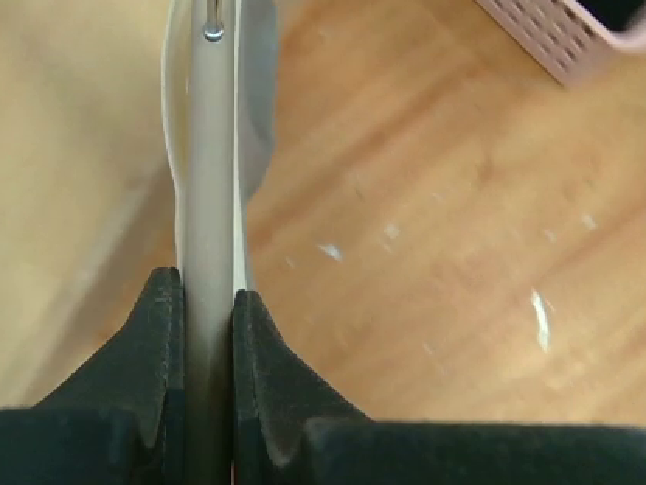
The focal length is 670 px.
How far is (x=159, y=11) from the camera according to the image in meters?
0.48

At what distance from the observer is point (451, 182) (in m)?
0.47

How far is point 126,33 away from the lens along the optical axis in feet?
1.56

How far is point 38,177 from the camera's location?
1.481 ft

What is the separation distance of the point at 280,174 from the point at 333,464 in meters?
0.43

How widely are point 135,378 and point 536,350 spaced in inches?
15.48

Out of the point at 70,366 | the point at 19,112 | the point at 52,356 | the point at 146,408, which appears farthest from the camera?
the point at 19,112

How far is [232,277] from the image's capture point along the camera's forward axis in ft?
0.43

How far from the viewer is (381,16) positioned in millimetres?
486

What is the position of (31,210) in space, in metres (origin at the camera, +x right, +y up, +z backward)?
(-0.205, 0.022, -0.447)

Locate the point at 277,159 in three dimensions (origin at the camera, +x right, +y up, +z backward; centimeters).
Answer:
(-3.3, 5.8, -46.4)

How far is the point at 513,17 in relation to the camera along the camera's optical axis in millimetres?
461

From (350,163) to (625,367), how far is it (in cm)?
21.2

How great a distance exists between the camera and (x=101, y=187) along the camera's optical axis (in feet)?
1.48

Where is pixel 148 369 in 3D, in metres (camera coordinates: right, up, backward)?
(-0.025, -0.018, -0.093)

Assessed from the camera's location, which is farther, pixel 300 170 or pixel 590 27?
pixel 300 170

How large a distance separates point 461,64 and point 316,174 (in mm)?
129

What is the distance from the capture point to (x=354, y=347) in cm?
44.3

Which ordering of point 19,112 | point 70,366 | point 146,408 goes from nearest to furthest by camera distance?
point 146,408 → point 70,366 → point 19,112

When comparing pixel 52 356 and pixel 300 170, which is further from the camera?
pixel 300 170

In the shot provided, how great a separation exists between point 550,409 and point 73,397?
1.326 feet

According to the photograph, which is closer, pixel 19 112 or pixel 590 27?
pixel 590 27

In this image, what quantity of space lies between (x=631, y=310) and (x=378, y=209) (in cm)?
16.8
